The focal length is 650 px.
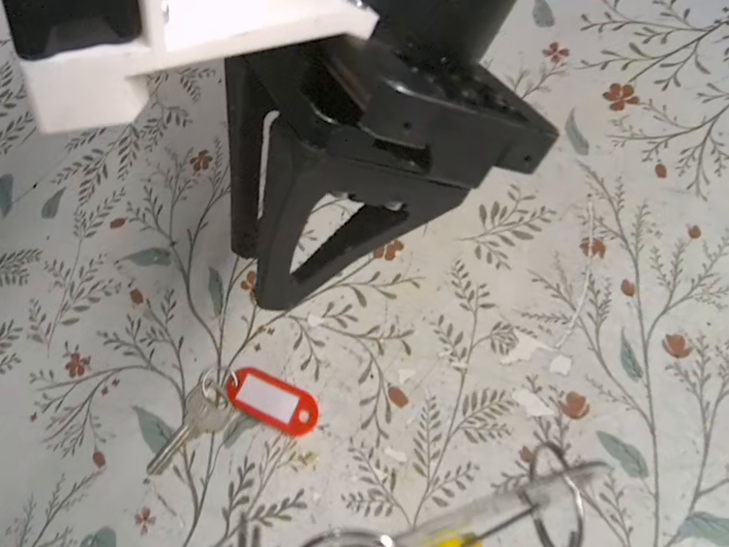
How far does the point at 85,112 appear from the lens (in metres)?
0.15

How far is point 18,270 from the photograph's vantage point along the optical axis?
36.3cm

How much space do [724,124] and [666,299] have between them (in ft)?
0.37

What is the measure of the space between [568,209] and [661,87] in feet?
0.32

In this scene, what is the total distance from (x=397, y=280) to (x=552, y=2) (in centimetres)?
21.5

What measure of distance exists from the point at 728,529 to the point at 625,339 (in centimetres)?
8.1

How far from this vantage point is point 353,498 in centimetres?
31.5

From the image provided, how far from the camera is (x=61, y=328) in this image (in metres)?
0.35

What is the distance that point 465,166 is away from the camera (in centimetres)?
18.5

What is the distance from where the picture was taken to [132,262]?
36.6 centimetres

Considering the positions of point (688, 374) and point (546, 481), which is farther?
point (688, 374)

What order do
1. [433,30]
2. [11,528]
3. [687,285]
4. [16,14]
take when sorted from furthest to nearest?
[687,285] → [11,528] → [433,30] → [16,14]

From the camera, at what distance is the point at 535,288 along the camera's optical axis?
0.36 metres

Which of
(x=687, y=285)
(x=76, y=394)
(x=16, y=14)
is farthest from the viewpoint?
(x=687, y=285)

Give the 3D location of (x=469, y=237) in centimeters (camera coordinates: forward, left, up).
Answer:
(37.3, -5.3, 2.0)

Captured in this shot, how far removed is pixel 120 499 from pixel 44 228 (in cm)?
16.4

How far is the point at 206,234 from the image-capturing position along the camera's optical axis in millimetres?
374

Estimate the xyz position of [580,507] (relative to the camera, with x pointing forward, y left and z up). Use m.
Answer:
(0.316, -0.089, -0.094)

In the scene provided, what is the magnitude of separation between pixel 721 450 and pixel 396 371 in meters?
0.14

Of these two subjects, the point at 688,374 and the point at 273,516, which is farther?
the point at 688,374

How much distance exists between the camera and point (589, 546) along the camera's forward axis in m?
0.31

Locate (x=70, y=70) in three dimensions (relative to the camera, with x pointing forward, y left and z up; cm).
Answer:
(14.2, 7.0, 4.5)
